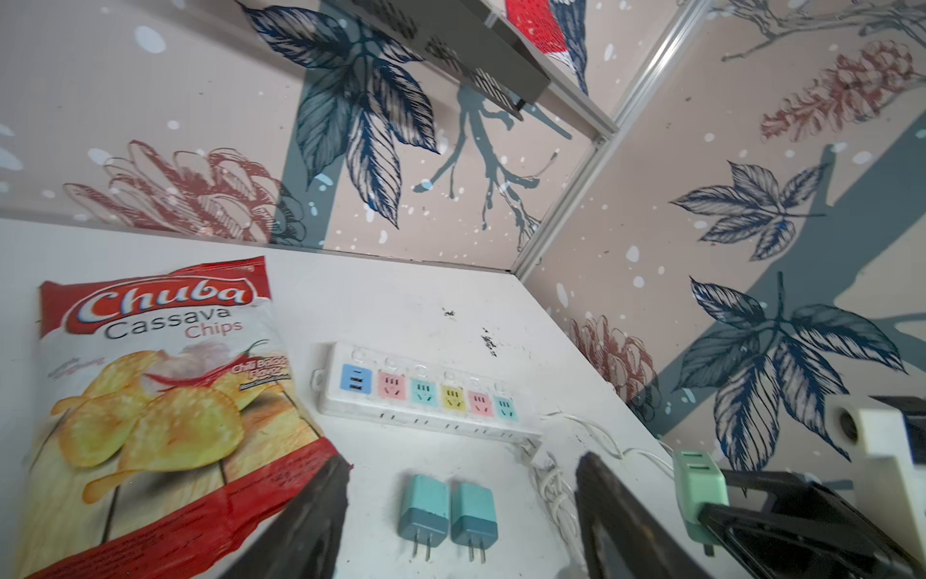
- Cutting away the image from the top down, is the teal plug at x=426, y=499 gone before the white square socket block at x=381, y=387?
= no
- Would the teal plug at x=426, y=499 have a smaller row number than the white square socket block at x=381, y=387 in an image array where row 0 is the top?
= no
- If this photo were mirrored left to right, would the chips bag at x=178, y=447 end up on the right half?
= yes
